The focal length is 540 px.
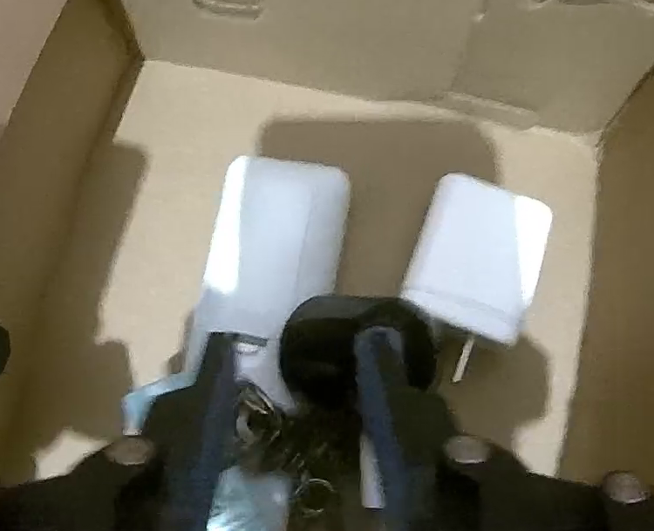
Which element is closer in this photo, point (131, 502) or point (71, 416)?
point (131, 502)

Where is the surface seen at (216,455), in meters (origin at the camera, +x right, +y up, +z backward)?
(-0.019, -0.035, -0.092)

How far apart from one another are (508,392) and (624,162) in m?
0.09

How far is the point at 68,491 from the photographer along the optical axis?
72 mm

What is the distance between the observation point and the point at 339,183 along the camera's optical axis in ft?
0.62

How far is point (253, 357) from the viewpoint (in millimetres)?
171

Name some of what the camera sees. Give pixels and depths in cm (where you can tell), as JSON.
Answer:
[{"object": "black key fob", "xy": [354, 337]}, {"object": "white charger", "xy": [474, 260], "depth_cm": 16.7}, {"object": "white remote", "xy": [278, 234], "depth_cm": 18.2}]

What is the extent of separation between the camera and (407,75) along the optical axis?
19.3 centimetres

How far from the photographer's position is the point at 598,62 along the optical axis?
157mm

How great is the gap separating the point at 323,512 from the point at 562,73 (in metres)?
0.17

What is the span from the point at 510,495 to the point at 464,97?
0.16 metres

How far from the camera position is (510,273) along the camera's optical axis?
0.545ft

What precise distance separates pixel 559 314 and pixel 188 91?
0.18 metres

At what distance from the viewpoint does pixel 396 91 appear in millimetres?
203

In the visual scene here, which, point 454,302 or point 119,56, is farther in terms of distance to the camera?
point 119,56

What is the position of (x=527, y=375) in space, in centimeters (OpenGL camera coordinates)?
(7.3, -4.1, -18.5)

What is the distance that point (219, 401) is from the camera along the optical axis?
4.01 inches

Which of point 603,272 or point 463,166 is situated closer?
point 603,272
